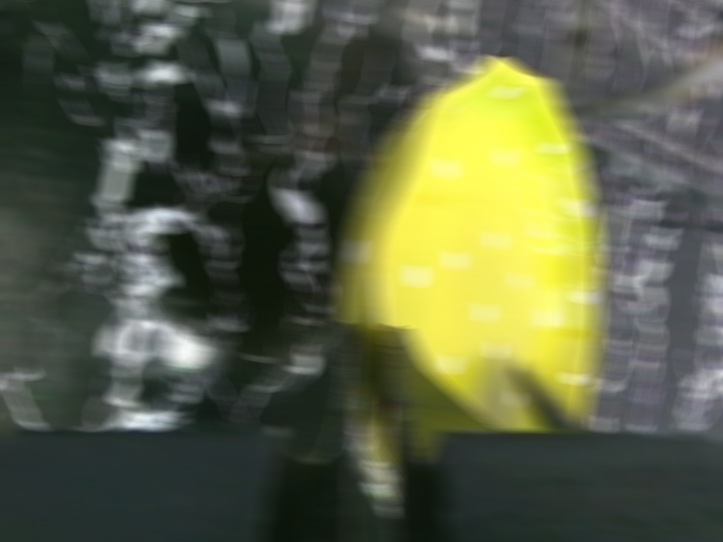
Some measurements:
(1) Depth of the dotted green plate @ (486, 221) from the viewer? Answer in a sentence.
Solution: In this image, the depth of the dotted green plate @ (486, 221) is roughly 20.5 centimetres.
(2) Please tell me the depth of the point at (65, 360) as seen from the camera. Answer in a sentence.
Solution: Relative to the camera, the point at (65, 360) sits at a depth of 27.1 centimetres.
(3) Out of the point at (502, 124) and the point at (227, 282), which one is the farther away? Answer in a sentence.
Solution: Depth comparison of the point at (502, 124) and the point at (227, 282): the farther is the point at (227, 282).
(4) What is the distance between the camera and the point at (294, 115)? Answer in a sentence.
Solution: The photo places the point at (294, 115) at a depth of 31.9 centimetres.
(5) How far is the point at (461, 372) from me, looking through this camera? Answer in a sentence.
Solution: Looking through the camera, the point at (461, 372) is about 20.5 centimetres away.
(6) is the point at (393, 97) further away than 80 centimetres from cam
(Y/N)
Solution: N
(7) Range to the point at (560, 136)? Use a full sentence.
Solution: The camera's distance to the point at (560, 136) comes out to 22.6 centimetres.
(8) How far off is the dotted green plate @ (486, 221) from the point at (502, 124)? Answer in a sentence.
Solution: The dotted green plate @ (486, 221) lies at a distance from the point at (502, 124) of about 3.9 centimetres.
